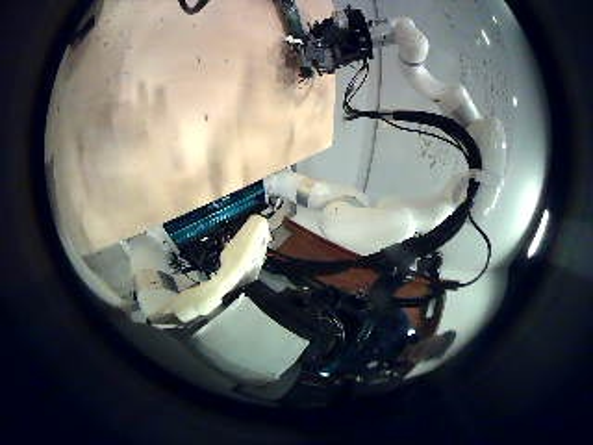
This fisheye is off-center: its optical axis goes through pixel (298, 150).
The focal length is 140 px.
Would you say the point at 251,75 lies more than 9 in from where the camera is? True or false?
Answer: True.
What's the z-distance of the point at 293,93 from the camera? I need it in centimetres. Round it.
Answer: I'd estimate 43 cm.
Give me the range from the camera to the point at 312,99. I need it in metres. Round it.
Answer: I'd say 0.52 m.
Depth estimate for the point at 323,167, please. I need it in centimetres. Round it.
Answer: It's about 137 cm away.
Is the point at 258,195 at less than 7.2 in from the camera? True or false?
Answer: False.
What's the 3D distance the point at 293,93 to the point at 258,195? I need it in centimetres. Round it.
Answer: Best guess: 36 cm.
